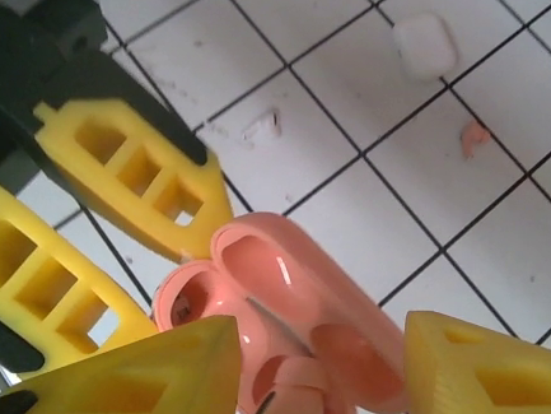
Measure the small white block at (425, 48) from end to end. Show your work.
Actual span ≈ 5.7 cm
Endpoints: (411, 17), (439, 76)
Span in pixels = √((439 − 411)² + (76 − 17)²) = 65 px
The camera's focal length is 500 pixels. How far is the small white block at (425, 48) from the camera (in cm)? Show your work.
Distance = focal length × actual span / span in pixels = 500 × 5.7 / 65 = 43.8 cm
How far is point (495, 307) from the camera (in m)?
0.390
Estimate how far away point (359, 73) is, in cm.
43.6
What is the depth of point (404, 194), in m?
0.409
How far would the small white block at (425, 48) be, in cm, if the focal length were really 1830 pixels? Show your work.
Distance = focal length × actual span / span in pixels = 1830 × 5.7 / 65 = 160.5 cm
